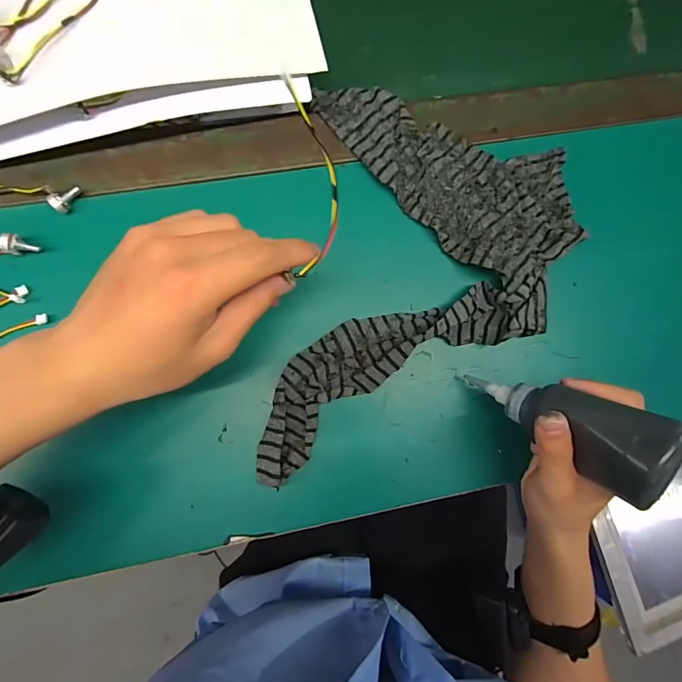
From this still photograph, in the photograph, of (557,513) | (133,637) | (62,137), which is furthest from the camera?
(133,637)

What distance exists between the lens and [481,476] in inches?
14.24

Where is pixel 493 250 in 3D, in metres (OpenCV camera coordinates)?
(0.131, -0.078, 0.350)

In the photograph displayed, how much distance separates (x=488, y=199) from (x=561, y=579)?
1.043 feet

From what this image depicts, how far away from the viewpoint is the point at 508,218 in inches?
13.99

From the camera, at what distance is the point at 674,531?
29.80 inches

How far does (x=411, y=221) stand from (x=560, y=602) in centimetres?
34.0

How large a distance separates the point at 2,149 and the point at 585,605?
1.892ft

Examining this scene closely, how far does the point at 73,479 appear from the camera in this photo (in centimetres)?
34.5

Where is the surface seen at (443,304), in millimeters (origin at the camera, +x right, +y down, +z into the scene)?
(91, -32, 359)

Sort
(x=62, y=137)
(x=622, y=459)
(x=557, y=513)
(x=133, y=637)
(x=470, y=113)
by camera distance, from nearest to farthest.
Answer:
1. (x=622, y=459)
2. (x=557, y=513)
3. (x=62, y=137)
4. (x=470, y=113)
5. (x=133, y=637)

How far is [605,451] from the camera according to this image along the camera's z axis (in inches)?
9.72

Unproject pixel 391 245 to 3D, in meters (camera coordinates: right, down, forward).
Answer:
(0.046, -0.085, 0.366)

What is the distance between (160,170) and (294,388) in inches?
8.57

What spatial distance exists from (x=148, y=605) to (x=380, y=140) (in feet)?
3.699

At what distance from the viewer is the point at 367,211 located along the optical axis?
364mm

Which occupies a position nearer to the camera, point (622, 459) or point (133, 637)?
point (622, 459)

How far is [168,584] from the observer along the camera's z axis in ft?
3.332

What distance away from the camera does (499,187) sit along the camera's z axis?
35.5 cm

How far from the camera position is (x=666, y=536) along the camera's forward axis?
0.755m

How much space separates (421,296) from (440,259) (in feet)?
0.118

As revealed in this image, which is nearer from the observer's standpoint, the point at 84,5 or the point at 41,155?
the point at 84,5
